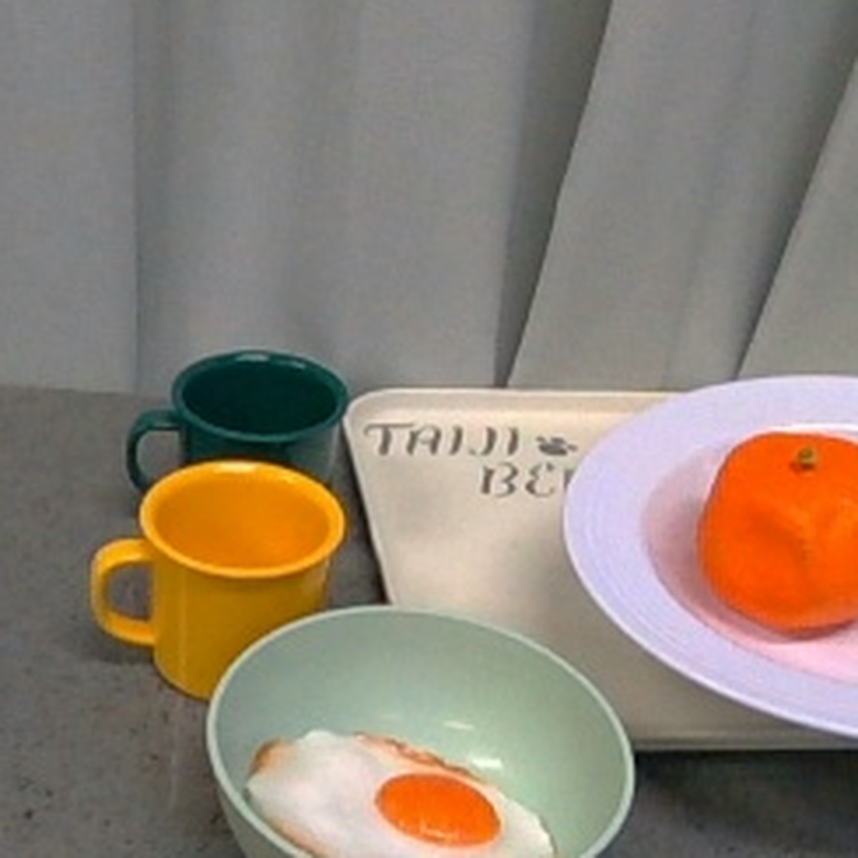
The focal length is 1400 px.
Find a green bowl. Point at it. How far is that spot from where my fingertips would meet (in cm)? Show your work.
Where the fingertips would meet: pixel (381, 814), depth ≈ 10.2 cm
Green bowl: pixel (464, 688), depth ≈ 50.3 cm
Ahead = object depth − fingertip depth = 50.3 − 10.2 = 40.1 cm
Right of the fingertips ≈ 7.0 cm
Down from the fingertips ≈ 2.7 cm
Straight-line distance = √(ahead² + right² + down²) = √(40.1² + 7.0² + 2.7²) = 40.8 cm
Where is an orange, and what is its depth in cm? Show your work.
Location: (807, 520)
Edges: (805, 432), (805, 632)
Span in the image = 632 − 432 = 200 px
True span ≈ 7.7 cm
Distance from the camera = focal length × true span ÷ span in the image = 1400 × 7.7 ÷ 200 = 53.9 cm
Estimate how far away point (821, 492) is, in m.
0.514
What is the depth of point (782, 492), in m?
0.518
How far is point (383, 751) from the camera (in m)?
0.493
